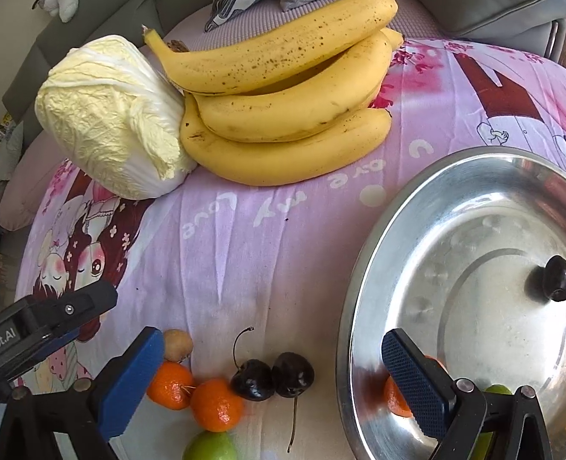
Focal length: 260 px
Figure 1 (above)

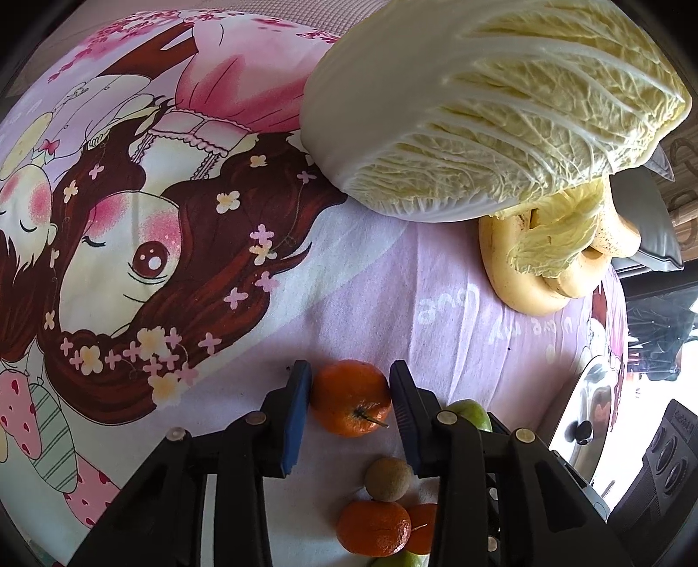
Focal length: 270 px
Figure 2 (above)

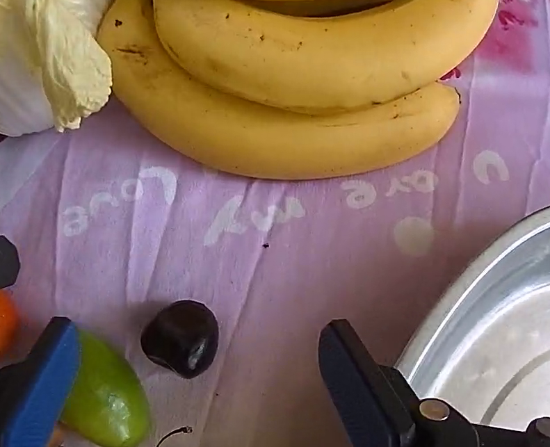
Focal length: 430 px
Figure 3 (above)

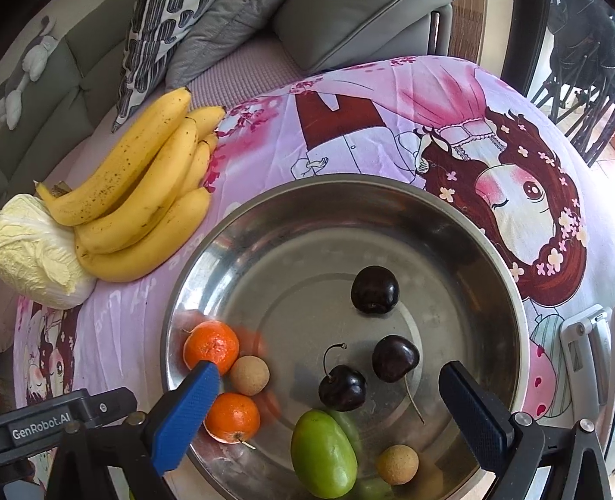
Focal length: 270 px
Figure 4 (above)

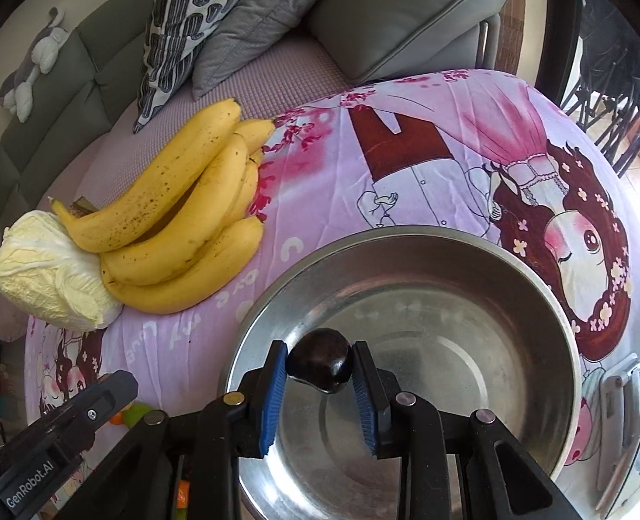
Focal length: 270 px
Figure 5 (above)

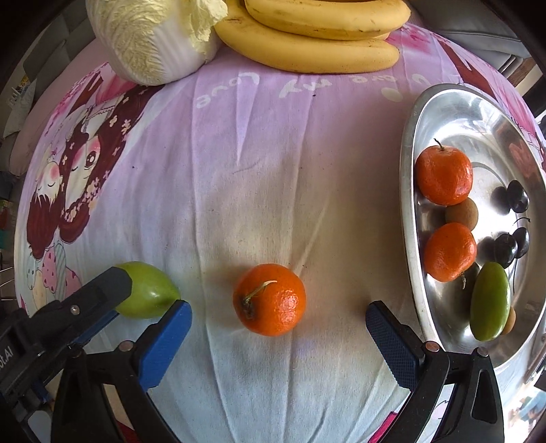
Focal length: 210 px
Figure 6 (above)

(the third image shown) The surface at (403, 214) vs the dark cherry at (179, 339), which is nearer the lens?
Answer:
dark cherry at (179, 339)
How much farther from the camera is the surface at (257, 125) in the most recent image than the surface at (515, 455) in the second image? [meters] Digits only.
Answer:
0.073
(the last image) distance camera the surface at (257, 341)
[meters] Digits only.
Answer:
0.115
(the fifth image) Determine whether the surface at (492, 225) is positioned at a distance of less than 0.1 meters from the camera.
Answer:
No.
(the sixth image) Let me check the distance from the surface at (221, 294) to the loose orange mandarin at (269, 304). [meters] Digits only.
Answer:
0.044
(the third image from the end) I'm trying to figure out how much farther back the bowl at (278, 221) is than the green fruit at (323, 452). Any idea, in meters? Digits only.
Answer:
0.081
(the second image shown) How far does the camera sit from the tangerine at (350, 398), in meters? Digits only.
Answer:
0.105
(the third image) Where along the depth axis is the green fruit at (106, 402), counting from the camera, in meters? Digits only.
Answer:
0.140
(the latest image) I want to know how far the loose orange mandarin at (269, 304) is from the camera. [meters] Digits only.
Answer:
0.091
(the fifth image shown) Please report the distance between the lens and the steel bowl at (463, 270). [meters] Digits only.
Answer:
0.157
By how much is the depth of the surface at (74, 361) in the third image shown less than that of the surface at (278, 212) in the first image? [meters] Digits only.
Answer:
0.098
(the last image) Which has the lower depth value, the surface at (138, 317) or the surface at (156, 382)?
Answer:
surface at (156, 382)
